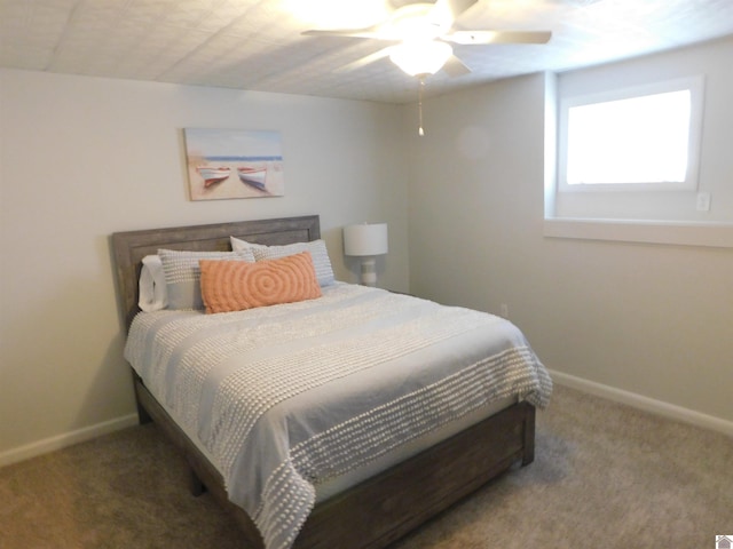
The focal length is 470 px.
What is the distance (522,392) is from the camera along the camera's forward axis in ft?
7.33

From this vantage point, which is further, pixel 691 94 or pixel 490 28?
pixel 691 94

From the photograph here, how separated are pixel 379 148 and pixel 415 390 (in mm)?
2715

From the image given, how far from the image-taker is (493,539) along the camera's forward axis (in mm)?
1914

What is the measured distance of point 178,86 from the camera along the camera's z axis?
2.97m

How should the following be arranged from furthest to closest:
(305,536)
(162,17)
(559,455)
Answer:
(559,455) → (162,17) → (305,536)

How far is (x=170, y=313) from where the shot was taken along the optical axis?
8.84 ft

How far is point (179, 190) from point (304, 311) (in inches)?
49.2

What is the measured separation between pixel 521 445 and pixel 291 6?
2242 mm

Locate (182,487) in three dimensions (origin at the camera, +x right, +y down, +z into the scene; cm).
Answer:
(-93, 108, 235)

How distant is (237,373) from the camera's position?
179cm

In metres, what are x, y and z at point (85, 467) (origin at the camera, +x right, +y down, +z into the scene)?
(-1.56, 1.07, 2.58)

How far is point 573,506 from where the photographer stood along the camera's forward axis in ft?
6.83

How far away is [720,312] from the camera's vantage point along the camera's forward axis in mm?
2572

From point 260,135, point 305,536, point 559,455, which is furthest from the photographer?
point 260,135

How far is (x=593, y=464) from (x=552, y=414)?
536mm

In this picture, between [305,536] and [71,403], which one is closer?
[305,536]

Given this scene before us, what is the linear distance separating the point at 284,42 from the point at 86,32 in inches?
33.3

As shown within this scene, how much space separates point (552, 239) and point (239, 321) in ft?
7.11

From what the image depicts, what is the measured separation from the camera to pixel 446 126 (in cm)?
381

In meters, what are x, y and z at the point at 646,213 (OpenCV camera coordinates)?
(1.77, -0.39, 2.95)

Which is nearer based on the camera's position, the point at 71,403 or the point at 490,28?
the point at 490,28

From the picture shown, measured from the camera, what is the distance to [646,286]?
283 centimetres
